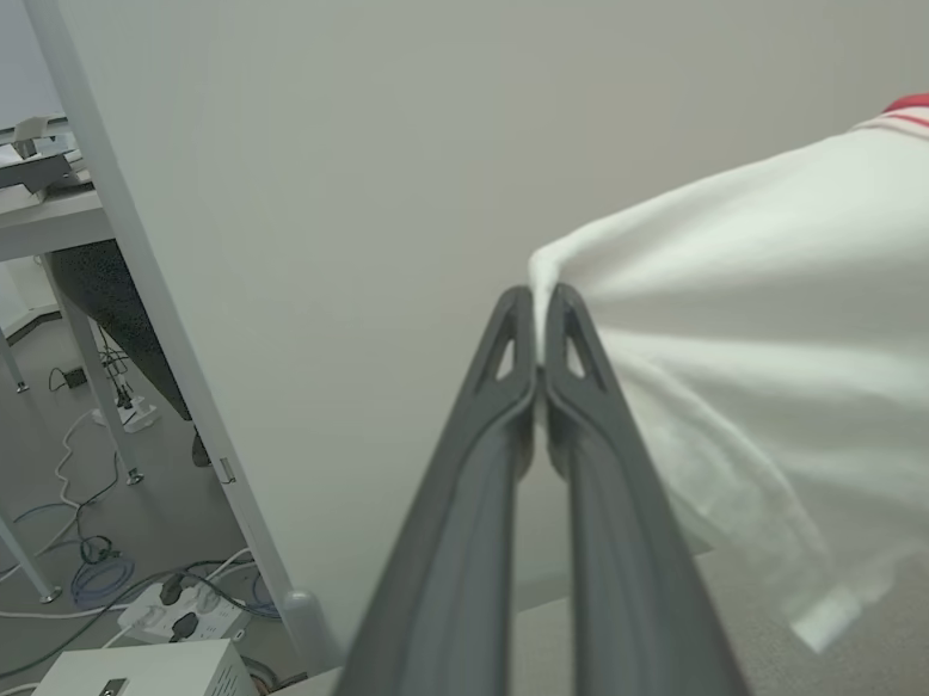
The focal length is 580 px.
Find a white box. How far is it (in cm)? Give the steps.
Position in the image: (136, 679)
Endpoints: (44, 676), (250, 676)
Span in pixels = 250 - 44 = 206 px
True span: about 27.2 cm
Distance from the camera = focal length * true span / span in pixels = 580 * 27.2 / 206 = 76.6 cm
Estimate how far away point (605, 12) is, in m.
0.527
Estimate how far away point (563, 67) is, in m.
0.538
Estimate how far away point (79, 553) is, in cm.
121.6
